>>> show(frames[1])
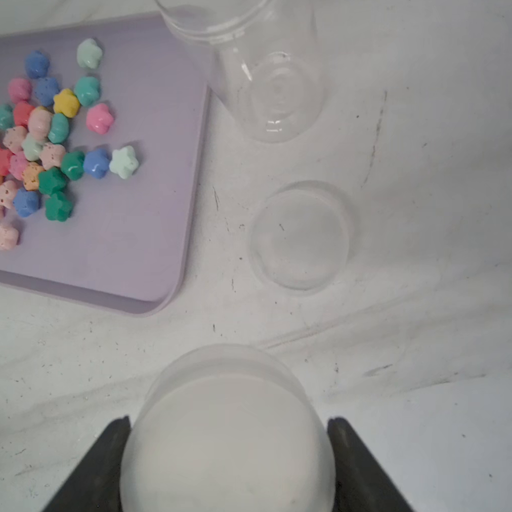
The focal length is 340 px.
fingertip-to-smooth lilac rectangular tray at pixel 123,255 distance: 20 centimeters
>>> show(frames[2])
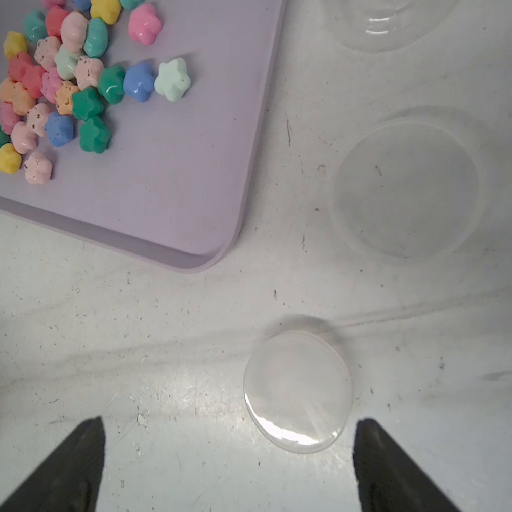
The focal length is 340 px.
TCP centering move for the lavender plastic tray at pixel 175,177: left 4 centimeters, up 2 centimeters
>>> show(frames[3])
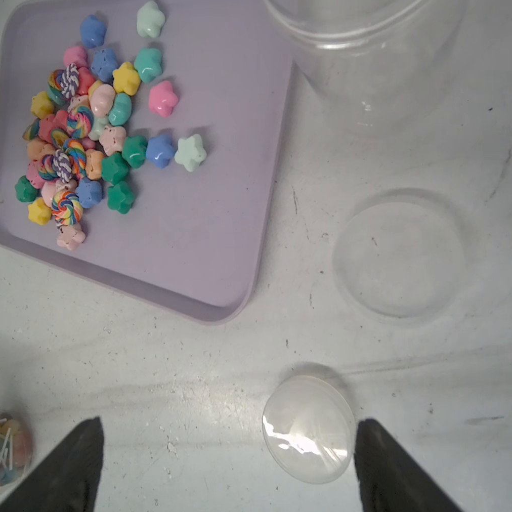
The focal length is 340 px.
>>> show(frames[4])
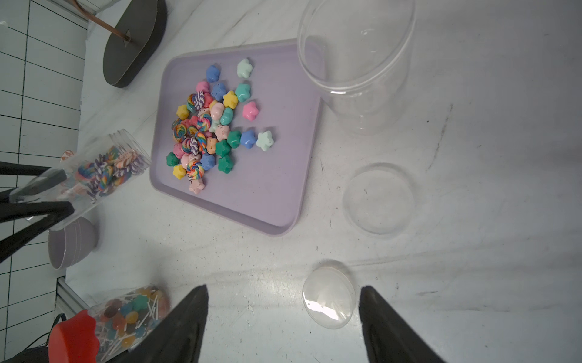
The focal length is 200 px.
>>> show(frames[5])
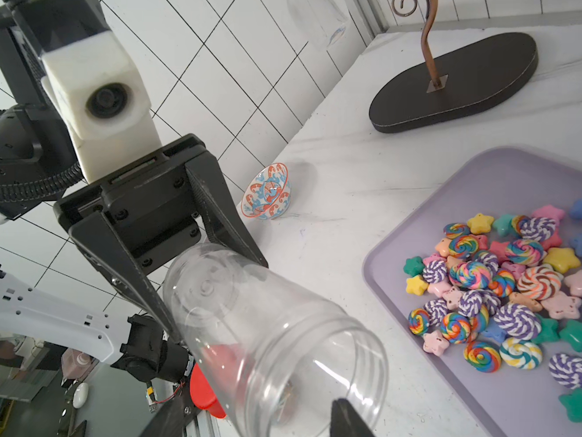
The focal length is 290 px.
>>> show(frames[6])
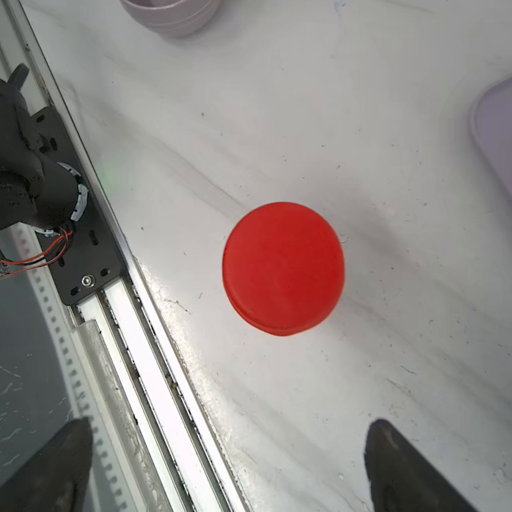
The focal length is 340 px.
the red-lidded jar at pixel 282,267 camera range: 18 centimeters
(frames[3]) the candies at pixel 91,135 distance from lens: 28 centimeters
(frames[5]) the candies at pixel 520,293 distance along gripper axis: 16 centimeters
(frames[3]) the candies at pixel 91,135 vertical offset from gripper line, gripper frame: up 4 centimeters
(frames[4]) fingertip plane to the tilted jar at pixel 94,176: 14 centimeters
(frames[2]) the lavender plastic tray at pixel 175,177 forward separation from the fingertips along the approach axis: 16 centimeters
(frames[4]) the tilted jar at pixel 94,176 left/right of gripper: left
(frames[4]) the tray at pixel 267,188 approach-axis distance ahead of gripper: 17 centimeters
